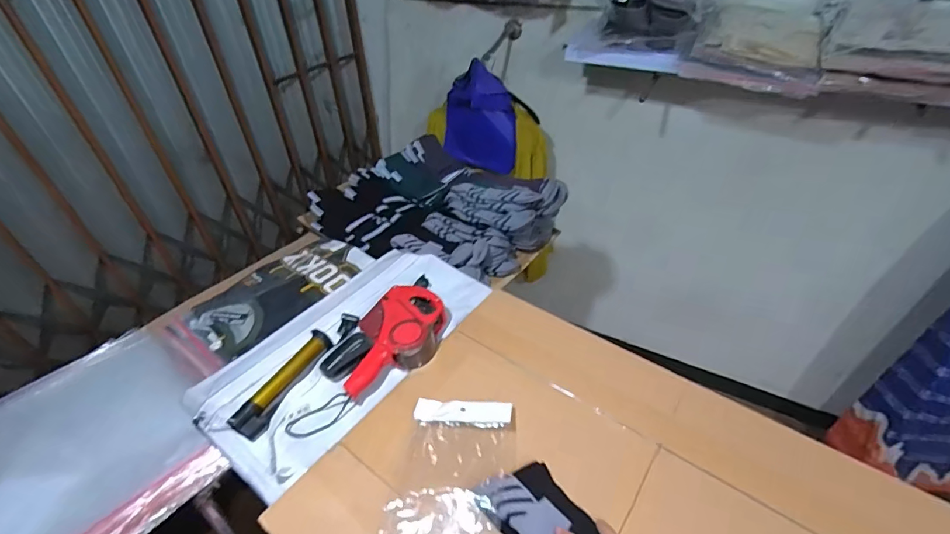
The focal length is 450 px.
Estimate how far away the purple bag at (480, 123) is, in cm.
144.9
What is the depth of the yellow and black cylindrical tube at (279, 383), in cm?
69.8
